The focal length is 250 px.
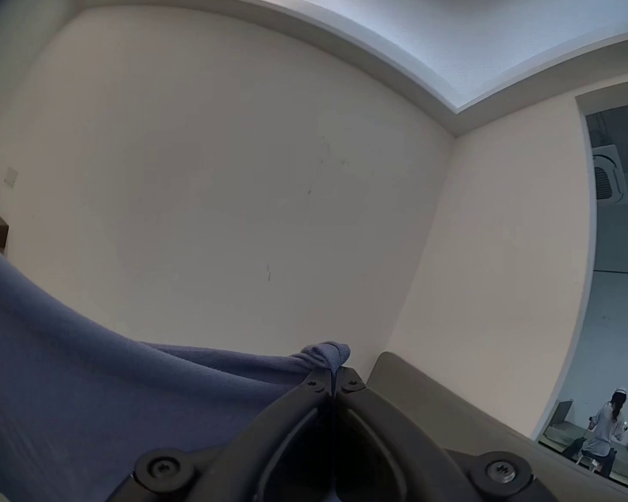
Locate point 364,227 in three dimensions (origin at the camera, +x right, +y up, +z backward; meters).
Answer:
(0.239, 0.113, -1.149)

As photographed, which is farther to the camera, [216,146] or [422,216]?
[422,216]

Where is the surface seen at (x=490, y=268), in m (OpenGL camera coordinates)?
(0.675, -0.059, -0.774)

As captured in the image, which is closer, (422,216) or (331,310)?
(331,310)

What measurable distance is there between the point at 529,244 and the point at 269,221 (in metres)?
1.033

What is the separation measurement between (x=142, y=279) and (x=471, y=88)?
84.03 inches

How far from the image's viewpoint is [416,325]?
1.037 m

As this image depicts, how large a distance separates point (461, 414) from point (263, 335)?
2.764 ft

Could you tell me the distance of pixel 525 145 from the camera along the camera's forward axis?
0.757 metres

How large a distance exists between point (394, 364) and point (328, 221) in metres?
0.720

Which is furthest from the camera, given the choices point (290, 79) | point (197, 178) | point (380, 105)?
point (380, 105)

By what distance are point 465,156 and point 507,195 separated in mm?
480

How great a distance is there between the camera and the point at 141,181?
89.9cm

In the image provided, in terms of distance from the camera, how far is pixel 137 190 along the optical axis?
35.25 inches

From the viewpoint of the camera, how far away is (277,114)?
41.24 inches

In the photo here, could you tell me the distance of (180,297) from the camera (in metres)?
0.945

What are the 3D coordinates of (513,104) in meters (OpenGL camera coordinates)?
(0.995, 0.791, -0.822)

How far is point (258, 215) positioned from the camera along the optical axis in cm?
103.2

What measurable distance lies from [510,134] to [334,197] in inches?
38.11

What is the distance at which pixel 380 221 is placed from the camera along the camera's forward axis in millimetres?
1171

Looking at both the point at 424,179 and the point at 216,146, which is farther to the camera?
the point at 424,179

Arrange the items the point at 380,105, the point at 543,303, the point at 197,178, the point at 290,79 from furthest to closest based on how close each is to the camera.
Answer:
1. the point at 380,105
2. the point at 290,79
3. the point at 197,178
4. the point at 543,303

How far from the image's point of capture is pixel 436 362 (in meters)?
0.824
